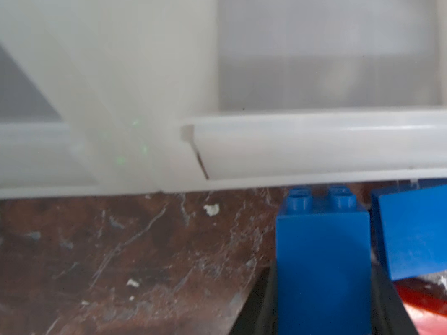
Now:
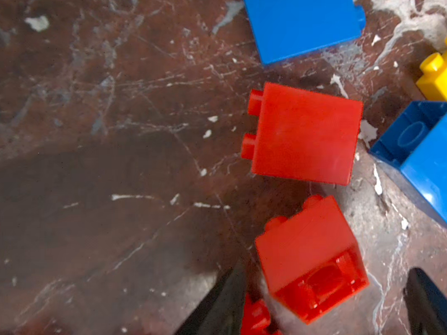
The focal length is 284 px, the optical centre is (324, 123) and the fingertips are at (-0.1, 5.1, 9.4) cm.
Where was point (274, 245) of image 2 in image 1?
out of view
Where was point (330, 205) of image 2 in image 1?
out of view
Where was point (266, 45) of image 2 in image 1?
[395, 264]
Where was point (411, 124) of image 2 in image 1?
out of view
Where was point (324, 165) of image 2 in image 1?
out of view
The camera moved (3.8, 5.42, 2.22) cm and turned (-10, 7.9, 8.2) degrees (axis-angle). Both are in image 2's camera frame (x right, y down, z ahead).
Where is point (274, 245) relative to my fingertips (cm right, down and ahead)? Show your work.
Same point in image 1: out of view, so can't triangulate
Depth by eye ≈ 9.9 cm
Right of the camera ≈ -1.7 cm
Down from the camera ≈ 4.0 cm
Offset = (right, down, depth) - fingertips = (-1.7, 4.0, 9.9) - (-0.1, 5.1, 9.4) = (-1.6, -1.1, 0.5) cm
Between the fingers? maybe
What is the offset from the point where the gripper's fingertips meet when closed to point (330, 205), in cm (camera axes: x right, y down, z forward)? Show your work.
Same point in image 1: out of view, so can't triangulate
Depth by eye ≈ 10.4 cm
Right of the camera ≈ 0.2 cm
Down from the camera ≈ 2.8 cm
Offset = (right, down, depth) - fingertips = (0.2, 2.8, 10.4) - (-0.1, 5.1, 9.4) = (0.3, -2.3, 1.0) cm
Between the fingers? no
